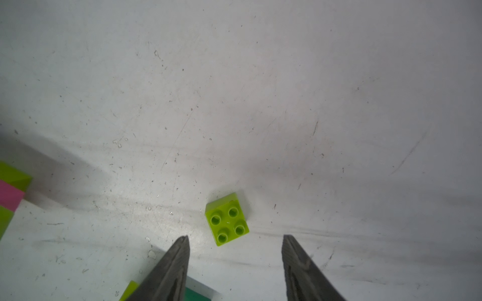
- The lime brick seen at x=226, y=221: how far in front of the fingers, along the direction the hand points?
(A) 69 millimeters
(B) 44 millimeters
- (B)
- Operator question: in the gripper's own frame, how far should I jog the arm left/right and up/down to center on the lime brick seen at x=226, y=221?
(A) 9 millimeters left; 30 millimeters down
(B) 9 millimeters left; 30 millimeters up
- (A)
